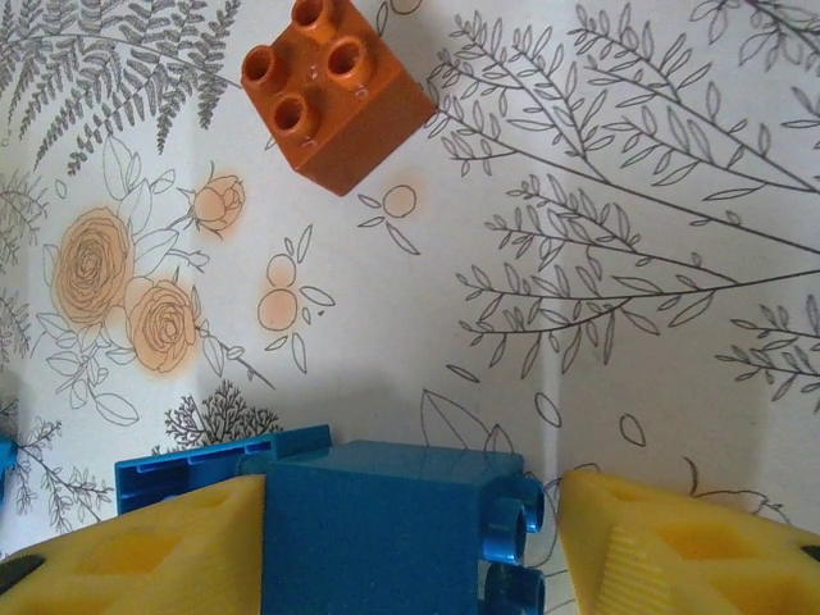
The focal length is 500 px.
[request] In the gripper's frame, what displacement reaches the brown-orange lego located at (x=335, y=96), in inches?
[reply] Left by 0.7 inches; up by 2.7 inches; forward by 1.7 inches.
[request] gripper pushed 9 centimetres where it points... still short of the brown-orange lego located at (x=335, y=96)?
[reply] No.
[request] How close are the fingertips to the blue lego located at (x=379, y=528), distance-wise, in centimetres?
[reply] 1.6 centimetres.
